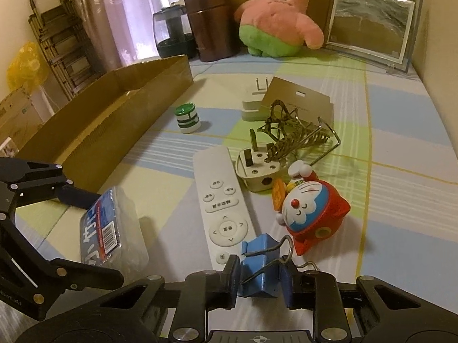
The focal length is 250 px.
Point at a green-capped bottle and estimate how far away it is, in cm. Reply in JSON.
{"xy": [188, 118], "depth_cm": 31.4}
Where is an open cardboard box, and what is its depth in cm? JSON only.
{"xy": [125, 112], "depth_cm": 30.2}
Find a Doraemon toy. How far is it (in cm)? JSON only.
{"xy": [311, 211], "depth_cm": 16.4}
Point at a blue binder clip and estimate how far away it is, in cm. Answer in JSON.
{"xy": [258, 270], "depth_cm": 13.3}
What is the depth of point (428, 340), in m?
0.047
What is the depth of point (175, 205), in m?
0.241
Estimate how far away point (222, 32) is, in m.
0.509
